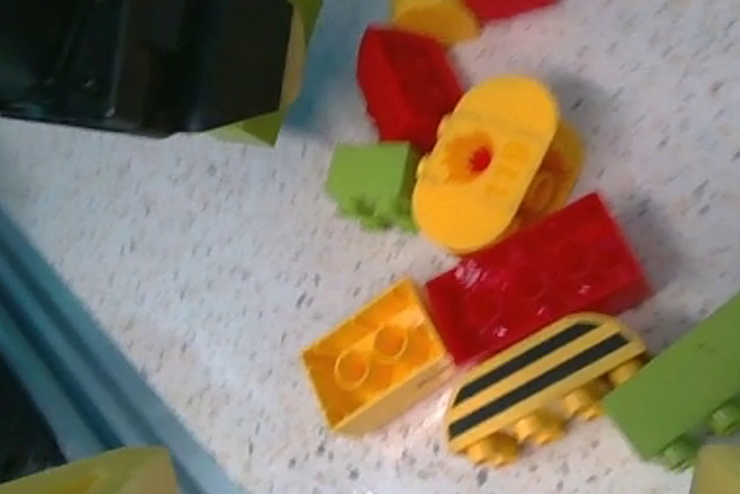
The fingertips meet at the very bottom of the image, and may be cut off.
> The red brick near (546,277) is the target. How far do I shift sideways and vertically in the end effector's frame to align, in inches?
right: 1.4 inches / down: 2.0 inches
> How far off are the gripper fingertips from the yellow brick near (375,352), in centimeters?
16.0 centimeters
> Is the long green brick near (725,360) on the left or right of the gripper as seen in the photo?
right
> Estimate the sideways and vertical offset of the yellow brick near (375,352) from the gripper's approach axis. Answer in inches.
left: 0.7 inches / down: 3.3 inches
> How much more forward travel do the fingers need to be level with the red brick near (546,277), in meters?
0.132 meters
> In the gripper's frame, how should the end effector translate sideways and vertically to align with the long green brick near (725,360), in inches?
right: 3.0 inches / down: 2.0 inches
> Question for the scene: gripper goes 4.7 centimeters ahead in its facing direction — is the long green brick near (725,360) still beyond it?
yes
